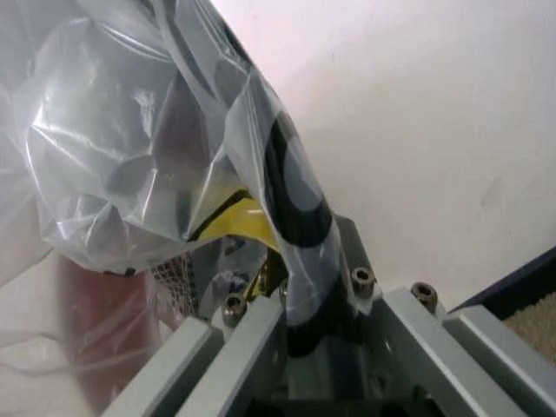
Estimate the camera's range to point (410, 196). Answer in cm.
37.5 centimeters.
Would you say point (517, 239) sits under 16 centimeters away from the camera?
No.
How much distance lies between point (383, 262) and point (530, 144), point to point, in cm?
20.5 centimeters.
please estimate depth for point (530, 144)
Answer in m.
0.343 meters.
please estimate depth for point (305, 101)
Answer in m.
0.347 meters.
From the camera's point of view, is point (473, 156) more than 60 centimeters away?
No.
